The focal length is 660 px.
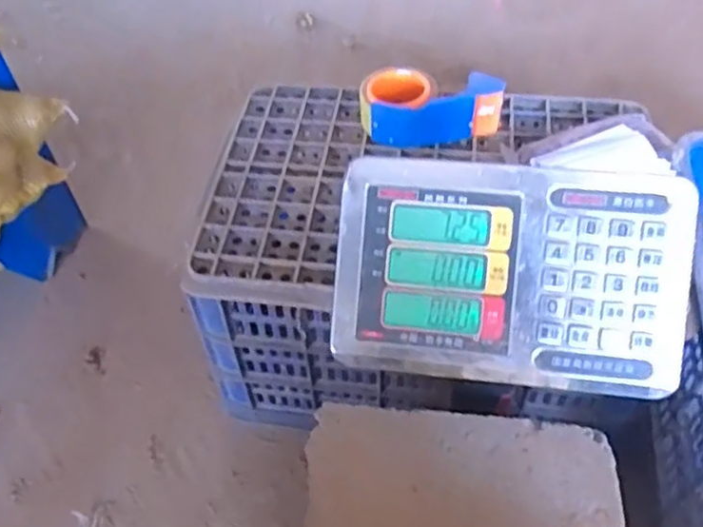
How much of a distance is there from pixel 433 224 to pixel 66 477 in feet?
2.084

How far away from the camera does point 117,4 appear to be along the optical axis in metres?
1.517

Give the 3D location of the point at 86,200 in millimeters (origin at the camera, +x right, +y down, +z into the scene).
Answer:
(-464, -111, 1150)

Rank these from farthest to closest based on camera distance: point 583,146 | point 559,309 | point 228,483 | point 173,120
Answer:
1. point 173,120
2. point 228,483
3. point 583,146
4. point 559,309

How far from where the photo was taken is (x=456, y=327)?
19.86 inches

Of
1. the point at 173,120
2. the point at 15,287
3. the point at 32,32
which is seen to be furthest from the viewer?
the point at 32,32

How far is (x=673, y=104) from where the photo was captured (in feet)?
4.153

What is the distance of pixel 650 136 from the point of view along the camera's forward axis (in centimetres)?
74.0

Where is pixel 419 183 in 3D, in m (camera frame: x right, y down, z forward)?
(0.051, -0.060, 0.501)

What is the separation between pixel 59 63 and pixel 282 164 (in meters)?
0.872

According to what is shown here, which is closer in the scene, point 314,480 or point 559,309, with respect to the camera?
point 559,309

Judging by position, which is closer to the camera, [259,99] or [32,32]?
[259,99]

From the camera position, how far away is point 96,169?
1.238 metres

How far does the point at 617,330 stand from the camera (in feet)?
1.589

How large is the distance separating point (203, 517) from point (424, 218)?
20.12 inches

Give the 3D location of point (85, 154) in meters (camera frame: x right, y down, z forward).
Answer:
(-0.514, -0.210, 1.268)

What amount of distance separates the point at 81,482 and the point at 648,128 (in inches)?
31.94

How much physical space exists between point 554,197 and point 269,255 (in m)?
0.321

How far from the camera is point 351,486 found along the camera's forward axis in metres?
0.562

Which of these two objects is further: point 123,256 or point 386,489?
point 123,256

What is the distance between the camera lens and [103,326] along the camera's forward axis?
0.995 metres

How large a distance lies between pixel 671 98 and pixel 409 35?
0.532 metres

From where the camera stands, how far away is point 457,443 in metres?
0.579
